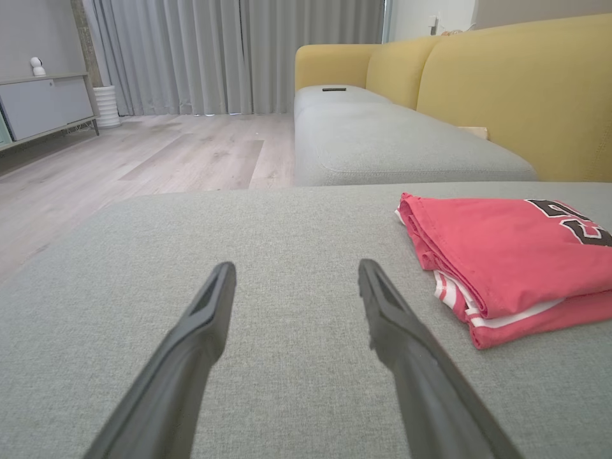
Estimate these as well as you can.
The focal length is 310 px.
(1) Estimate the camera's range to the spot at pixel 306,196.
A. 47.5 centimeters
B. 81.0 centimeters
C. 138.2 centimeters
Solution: A. 47.5 centimeters
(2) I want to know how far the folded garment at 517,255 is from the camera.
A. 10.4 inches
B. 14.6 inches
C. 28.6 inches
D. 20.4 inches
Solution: A. 10.4 inches
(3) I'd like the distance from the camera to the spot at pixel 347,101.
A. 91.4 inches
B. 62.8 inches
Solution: B. 62.8 inches
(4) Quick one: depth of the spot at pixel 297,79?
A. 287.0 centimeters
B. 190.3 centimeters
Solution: A. 287.0 centimeters
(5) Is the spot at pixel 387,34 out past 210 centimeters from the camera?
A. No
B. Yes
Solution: B. Yes
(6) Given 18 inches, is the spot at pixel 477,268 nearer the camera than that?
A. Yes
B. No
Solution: A. Yes
